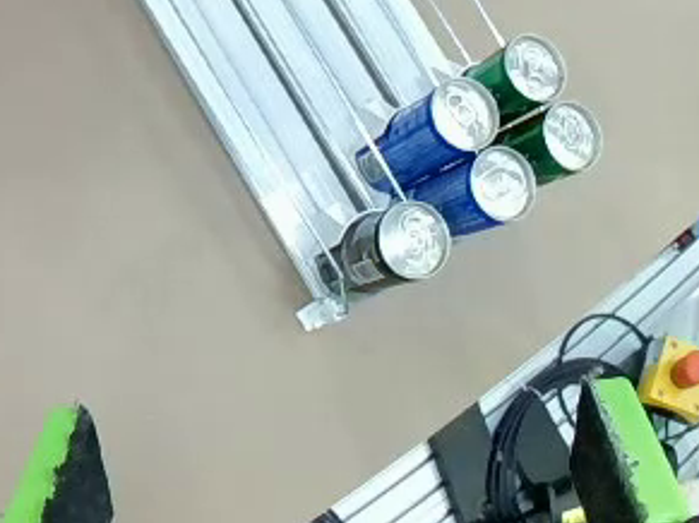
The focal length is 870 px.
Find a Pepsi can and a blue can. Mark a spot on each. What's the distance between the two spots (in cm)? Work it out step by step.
Pepsi can: pixel (484, 193), depth: about 56.6 cm
Blue can: pixel (435, 133), depth: about 56.8 cm
Gap in the image plane: about 5.1 cm
Depth gap = 56.8 - 56.6 = 0.2 cm
Straight-line distance = sqrt(gap in the image plane^2 + depth gap^2) = sqrt(5.1^2 + 0.2^2) = 5.1 cm
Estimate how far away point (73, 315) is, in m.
0.60
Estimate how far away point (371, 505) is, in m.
0.79
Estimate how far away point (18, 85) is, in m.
0.63
